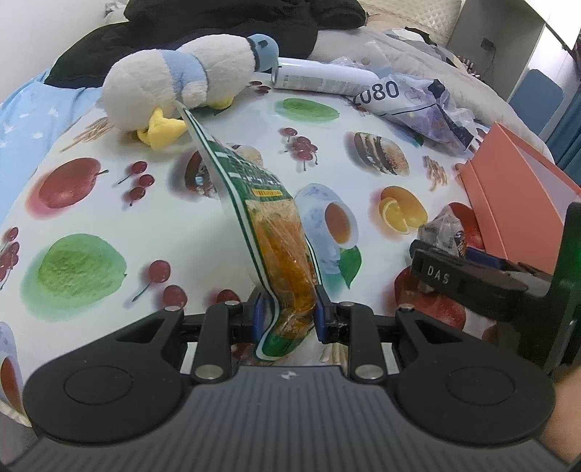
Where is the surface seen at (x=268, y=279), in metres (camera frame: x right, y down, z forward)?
(-0.009, 0.022, 0.117)

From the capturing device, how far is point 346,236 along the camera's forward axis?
26.0 cm

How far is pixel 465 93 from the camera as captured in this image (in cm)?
58.7

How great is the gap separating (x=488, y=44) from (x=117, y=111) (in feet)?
7.93

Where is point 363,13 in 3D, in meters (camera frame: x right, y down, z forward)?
(0.192, -0.562, 0.523)

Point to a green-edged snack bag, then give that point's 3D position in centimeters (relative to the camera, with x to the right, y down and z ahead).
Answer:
(265, 222), at (-1.0, -0.3, 11.6)

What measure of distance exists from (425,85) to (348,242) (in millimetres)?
342

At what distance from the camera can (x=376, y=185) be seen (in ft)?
1.05

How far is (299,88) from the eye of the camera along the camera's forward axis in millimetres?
438

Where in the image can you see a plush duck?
(174,84)

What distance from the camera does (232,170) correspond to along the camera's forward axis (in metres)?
0.12

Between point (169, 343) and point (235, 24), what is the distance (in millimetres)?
586

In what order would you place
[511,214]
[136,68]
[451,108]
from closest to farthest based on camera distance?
[136,68] < [511,214] < [451,108]

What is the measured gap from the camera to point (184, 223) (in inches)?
9.12

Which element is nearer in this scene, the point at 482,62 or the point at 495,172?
the point at 495,172

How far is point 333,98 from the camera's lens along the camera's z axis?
0.46 m

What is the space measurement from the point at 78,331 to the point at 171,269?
94mm

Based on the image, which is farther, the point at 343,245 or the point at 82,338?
the point at 343,245

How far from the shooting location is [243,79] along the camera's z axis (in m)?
0.33
